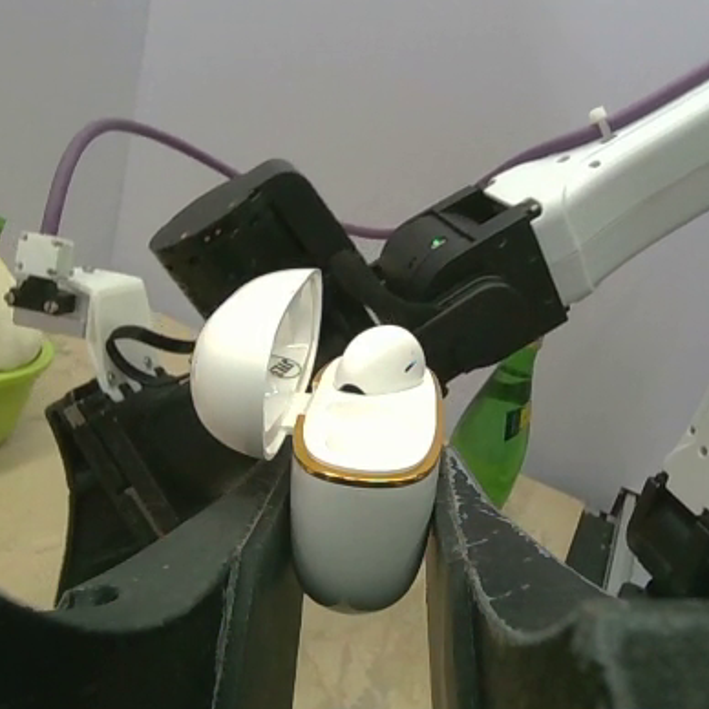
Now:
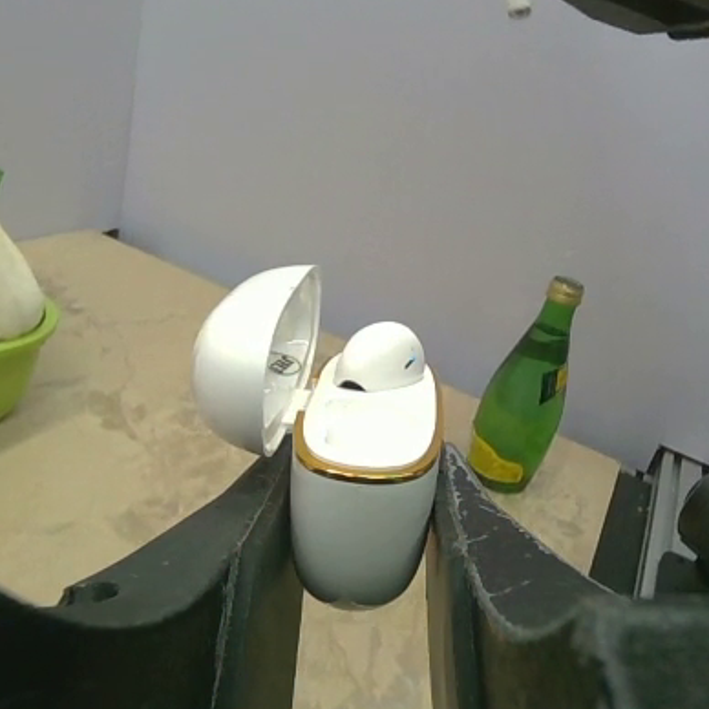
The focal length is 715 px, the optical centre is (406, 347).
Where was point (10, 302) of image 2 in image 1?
[10, 336]
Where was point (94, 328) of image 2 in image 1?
[82, 368]
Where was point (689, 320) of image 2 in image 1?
[646, 367]
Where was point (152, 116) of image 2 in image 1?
[144, 173]
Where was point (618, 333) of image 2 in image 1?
[580, 380]
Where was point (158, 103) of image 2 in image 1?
[150, 161]
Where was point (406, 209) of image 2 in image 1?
hidden
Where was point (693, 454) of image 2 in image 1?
hidden
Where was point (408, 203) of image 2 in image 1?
hidden
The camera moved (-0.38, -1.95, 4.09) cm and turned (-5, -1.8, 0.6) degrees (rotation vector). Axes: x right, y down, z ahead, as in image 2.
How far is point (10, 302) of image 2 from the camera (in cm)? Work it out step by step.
Match in image 1: (10, 336)
Lens distortion: small
Without the rotation = (10, 336) rotated by (5, 1.8, -0.6) degrees = (37, 278)
Parallax in x = 37 - 10 = 27 px
Pixels from centre = 37 - 406 = -369 px
Depth = (focal length · move right - pixels from centre · move ahead) / parallax = (715 · (-0.38) - (-369) · 4.09) / 27 = (-271.7 - (-1509.21)) / 27 = 1237.51 / 27 = 45.8 cm
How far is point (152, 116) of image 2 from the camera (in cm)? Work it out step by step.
Match in image 1: (144, 173)
Lens distortion: small
Without the rotation = (144, 173) rotated by (5, 1.8, -0.6) degrees = (161, 110)
Parallax in x = 161 - 152 = 9 px, too small to triangulate
Depth ≈ 88.3 cm
